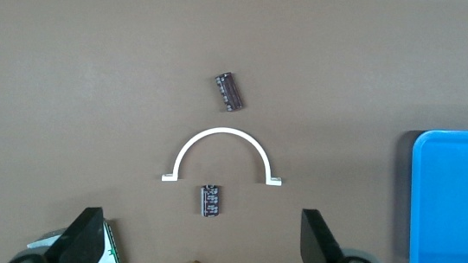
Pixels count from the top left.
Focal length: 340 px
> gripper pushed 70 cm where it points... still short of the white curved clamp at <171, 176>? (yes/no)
No.
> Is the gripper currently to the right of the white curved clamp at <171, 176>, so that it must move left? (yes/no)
Yes.
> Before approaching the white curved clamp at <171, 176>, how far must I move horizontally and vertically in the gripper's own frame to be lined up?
Left by 7.6 cm, down by 9.7 cm.
